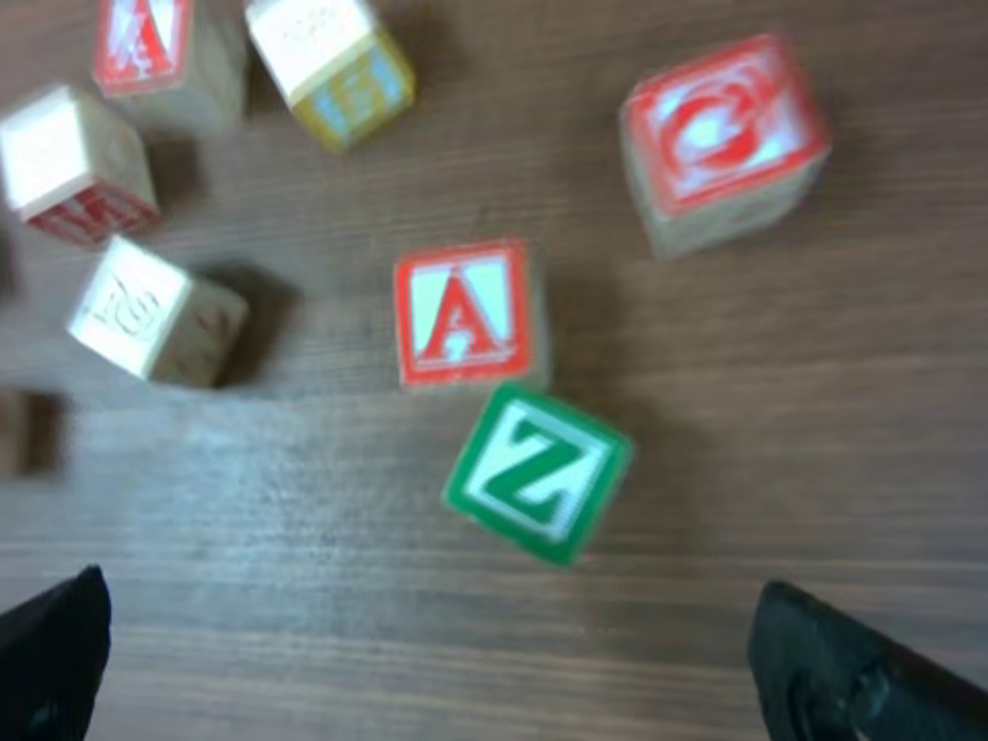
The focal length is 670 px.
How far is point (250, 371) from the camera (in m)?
0.202
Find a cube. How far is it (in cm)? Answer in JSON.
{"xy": [727, 140], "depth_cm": 14.0}
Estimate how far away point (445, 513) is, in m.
0.178
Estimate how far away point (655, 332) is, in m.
0.169
